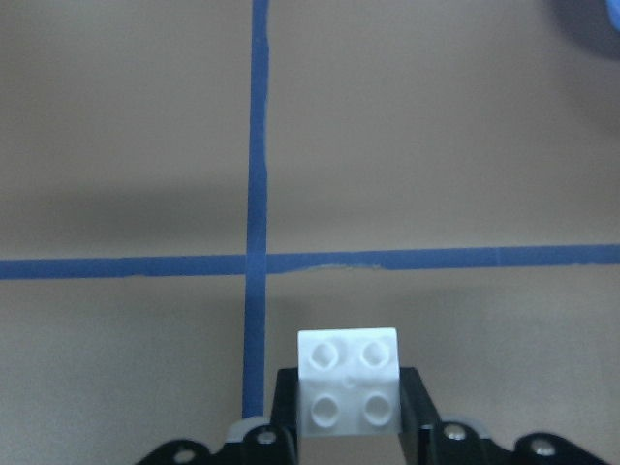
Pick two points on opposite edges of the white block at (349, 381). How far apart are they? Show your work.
Physical span ≈ 3.1 cm
Edges: (299, 383), (398, 380)
Apparent span = √((398 - 299)² + (383 - 380)²) = 99 px
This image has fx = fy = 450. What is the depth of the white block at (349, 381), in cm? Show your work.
Depth = focal length × physical span / apparent span = 450 × 3.1 / 99 = 14.1 cm
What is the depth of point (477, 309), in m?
0.210
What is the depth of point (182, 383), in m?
0.206
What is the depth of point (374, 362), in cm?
14.1
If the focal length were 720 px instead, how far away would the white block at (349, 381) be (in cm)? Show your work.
Depth = focal length × physical span / apparent span = 720 × 3.1 / 99 = 22.5 cm
